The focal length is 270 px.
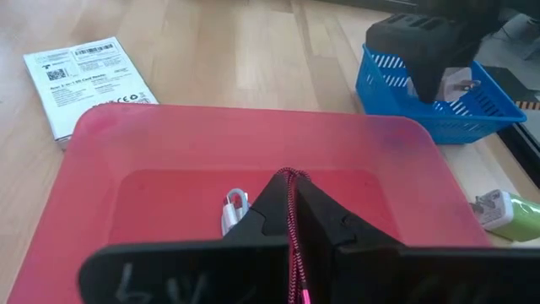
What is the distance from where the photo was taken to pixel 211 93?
0.972 feet

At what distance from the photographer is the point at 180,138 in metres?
0.21

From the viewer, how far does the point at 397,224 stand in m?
0.24

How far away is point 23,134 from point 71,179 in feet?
0.39

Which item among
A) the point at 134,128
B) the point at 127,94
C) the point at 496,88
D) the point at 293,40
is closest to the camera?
the point at 134,128

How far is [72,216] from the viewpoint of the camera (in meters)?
0.16

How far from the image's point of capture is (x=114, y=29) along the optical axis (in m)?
0.33

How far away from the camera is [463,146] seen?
0.33 m

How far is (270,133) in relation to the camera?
8.53 inches

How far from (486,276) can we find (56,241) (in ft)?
0.58

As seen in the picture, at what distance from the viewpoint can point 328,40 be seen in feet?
1.34

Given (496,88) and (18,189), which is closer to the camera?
(18,189)

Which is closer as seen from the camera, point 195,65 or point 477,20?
point 477,20

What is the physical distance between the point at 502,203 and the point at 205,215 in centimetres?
26.0

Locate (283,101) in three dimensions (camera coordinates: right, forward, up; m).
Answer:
(0.015, 0.310, 0.055)

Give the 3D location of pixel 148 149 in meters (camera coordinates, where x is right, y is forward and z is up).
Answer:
(-0.094, 0.211, 0.001)

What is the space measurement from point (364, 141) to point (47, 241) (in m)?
0.23

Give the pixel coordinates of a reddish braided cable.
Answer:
[294,236]
